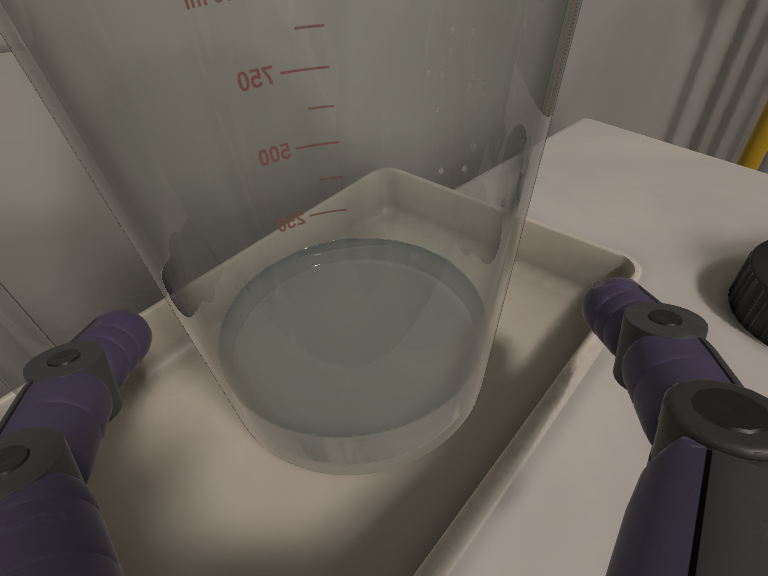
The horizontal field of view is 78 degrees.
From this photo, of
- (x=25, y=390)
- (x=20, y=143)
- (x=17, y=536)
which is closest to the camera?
(x=17, y=536)

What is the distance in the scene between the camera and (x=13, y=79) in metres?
0.16

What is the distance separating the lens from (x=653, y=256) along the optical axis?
23.7 cm

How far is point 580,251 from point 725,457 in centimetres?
14.5

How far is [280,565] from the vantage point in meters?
0.14

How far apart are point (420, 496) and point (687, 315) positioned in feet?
0.31

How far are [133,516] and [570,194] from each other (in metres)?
0.26

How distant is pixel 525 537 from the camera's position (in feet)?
0.48

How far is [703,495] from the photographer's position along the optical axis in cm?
6.5

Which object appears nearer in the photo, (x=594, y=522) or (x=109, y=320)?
(x=109, y=320)

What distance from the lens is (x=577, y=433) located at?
169 mm

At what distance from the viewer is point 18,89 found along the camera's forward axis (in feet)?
0.53

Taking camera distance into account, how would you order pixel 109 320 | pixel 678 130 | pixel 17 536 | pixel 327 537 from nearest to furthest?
pixel 17 536 → pixel 109 320 → pixel 327 537 → pixel 678 130

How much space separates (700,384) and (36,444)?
118mm

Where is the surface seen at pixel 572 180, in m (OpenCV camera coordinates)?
(0.116, -0.066, 0.294)

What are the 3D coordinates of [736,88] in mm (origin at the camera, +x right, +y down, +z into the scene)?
(503, -284, 681)

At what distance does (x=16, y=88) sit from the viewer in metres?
0.16

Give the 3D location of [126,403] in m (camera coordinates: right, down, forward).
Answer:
(-0.100, 0.045, 0.186)

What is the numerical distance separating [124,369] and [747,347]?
224mm

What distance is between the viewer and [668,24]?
0.45 metres

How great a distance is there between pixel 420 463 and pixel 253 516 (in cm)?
5.6

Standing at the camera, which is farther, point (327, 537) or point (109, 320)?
point (327, 537)

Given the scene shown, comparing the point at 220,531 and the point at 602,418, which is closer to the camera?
the point at 220,531
